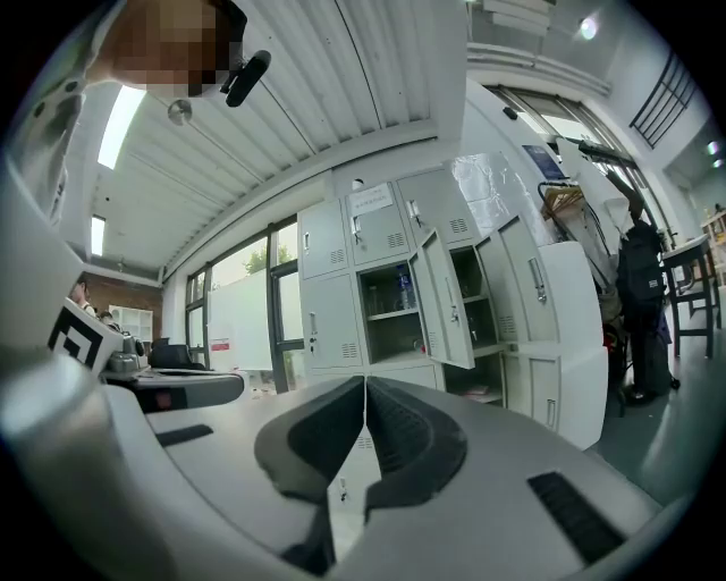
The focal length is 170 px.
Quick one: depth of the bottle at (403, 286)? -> The depth is 0.798 m.
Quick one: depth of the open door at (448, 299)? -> The depth is 0.486 m.
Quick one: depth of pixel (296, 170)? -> The depth is 1.561 m.
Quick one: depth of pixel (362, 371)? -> The depth is 0.705 m.
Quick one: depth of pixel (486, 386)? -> The depth is 0.674 m.
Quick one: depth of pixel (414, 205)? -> The depth is 0.757 m.
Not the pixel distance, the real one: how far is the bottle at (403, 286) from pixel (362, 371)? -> Approximately 0.429 m.
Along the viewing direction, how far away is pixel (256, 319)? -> 1.946 m, roughly.
